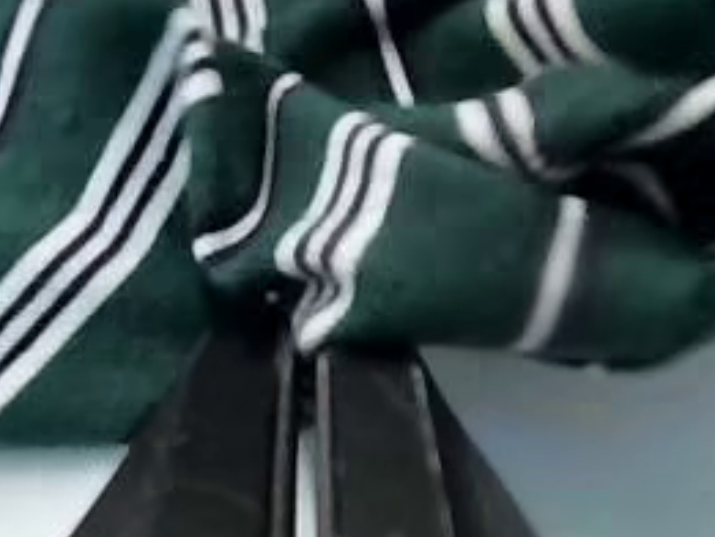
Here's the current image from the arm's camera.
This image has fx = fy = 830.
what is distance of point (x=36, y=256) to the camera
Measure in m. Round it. 0.10 meters.
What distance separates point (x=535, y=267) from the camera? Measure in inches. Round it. 3 inches.
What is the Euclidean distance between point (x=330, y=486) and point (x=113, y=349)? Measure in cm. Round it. 4 centimeters.
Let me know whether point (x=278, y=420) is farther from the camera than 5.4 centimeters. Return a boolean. True
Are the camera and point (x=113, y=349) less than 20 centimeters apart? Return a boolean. True
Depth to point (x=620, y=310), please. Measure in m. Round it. 0.08 meters.
